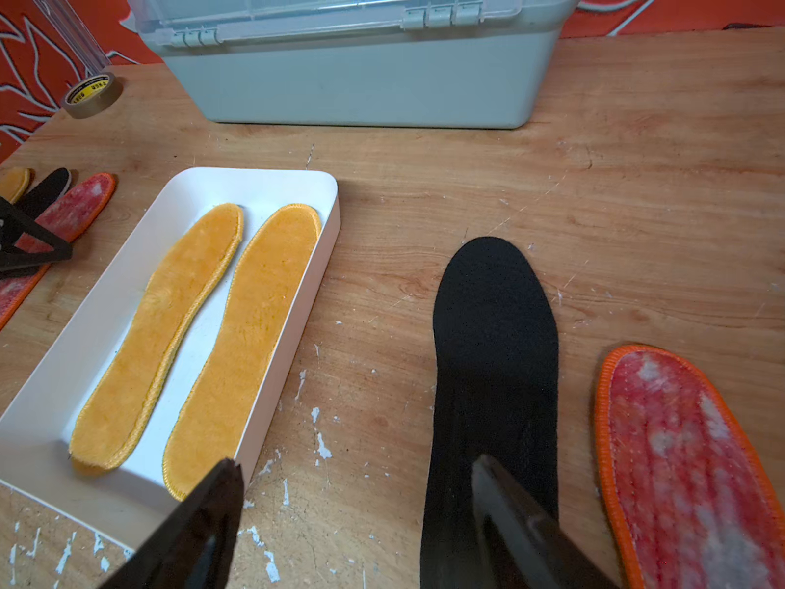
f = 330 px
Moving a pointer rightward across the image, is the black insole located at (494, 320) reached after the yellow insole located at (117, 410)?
yes
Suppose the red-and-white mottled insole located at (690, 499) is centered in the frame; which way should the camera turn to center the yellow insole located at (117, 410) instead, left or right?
left
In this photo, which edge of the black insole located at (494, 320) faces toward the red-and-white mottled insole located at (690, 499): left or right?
right
